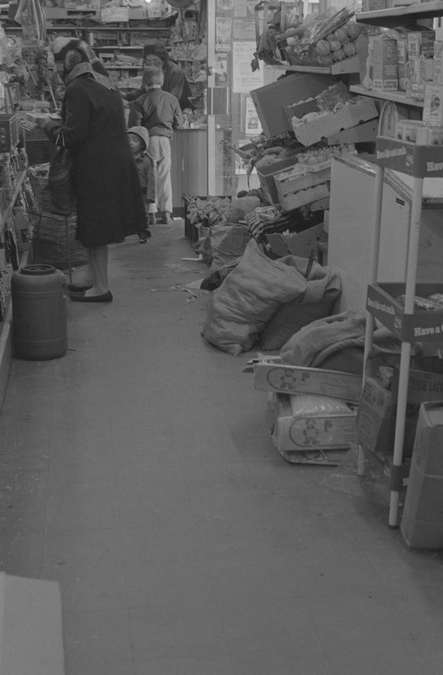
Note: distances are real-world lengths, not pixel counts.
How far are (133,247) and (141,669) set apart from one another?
23.8ft

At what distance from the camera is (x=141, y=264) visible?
8.80 metres

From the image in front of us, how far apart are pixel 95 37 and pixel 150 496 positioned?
9648mm

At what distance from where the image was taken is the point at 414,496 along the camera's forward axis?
3361mm

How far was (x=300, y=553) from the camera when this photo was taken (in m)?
3.46

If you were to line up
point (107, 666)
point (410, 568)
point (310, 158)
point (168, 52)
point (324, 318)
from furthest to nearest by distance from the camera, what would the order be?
point (168, 52) > point (310, 158) > point (324, 318) > point (410, 568) > point (107, 666)

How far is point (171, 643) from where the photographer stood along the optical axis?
2.88m

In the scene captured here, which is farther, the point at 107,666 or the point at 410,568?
the point at 410,568

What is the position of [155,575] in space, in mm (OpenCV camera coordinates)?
(-242, 867, 3288)

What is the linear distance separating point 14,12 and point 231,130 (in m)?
3.36

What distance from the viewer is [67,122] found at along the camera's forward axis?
674 cm

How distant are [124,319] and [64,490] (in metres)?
2.96

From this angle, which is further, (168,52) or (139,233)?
(168,52)

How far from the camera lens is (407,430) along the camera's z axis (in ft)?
12.1

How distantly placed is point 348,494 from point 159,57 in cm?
741

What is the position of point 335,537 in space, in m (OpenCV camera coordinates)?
(0.45, 0.79, 3.59)

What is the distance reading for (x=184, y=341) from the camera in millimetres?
6258

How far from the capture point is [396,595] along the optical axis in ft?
10.5

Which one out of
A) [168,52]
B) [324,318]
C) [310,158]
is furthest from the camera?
[168,52]

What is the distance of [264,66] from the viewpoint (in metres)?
10.3

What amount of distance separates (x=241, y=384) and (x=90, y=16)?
815 centimetres

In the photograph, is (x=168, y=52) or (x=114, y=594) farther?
(x=168, y=52)

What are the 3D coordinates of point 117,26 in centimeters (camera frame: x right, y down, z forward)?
(-140, -419, 1220)
